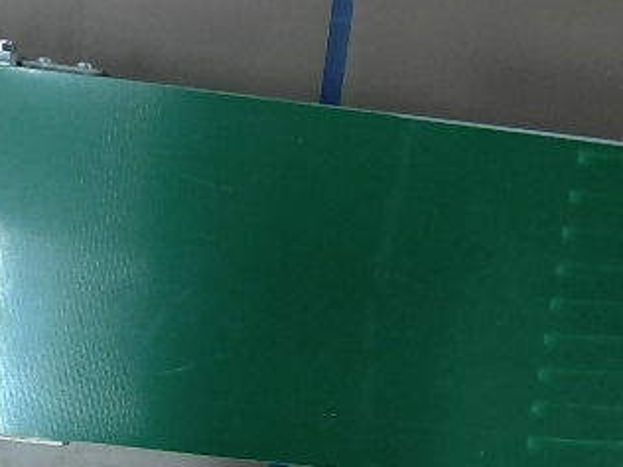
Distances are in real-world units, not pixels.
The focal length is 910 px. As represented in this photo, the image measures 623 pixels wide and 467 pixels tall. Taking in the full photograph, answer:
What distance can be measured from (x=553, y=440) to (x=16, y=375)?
229 millimetres

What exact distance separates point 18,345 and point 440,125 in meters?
0.19

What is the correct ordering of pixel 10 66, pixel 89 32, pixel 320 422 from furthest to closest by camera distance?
pixel 89 32
pixel 320 422
pixel 10 66

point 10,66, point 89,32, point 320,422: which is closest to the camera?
point 10,66

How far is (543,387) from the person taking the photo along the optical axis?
39.4cm

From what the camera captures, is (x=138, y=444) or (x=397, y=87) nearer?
(x=138, y=444)

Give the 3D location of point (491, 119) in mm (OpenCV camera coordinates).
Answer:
(85, -54, 452)

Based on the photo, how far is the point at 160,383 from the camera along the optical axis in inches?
14.70

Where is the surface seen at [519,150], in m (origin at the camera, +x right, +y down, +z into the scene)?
(0.084, -0.033, 0.385)

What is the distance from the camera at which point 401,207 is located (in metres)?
0.38

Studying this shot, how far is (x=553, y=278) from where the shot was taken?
15.43 inches

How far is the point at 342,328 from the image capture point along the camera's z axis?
0.38 metres

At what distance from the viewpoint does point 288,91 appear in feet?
1.44

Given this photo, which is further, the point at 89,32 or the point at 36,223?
the point at 89,32

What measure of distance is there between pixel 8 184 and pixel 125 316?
7.1cm

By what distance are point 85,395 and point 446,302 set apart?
155 mm

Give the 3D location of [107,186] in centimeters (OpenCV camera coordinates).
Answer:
(-8.2, -1.9, 36.6)

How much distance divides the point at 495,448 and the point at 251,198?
0.15 m

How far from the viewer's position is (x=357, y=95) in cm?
44.4

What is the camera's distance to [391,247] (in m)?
0.38

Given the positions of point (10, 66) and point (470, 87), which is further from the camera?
point (470, 87)

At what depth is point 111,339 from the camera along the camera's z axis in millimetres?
370

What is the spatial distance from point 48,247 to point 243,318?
0.280 ft
